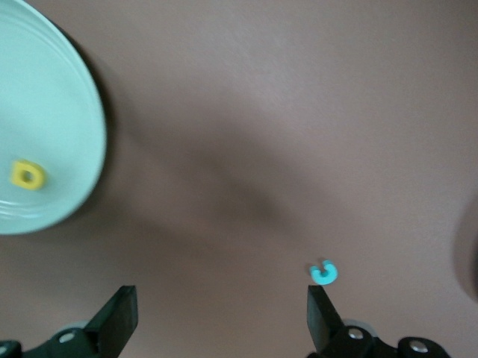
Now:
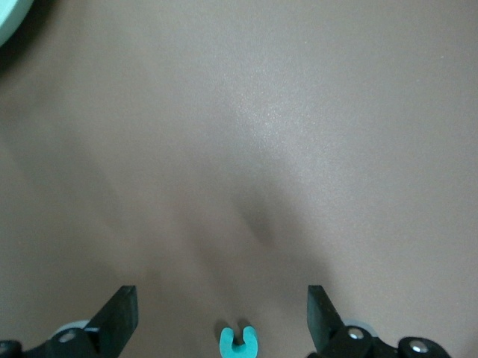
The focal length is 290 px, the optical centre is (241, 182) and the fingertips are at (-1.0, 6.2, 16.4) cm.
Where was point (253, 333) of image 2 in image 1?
[331, 263]
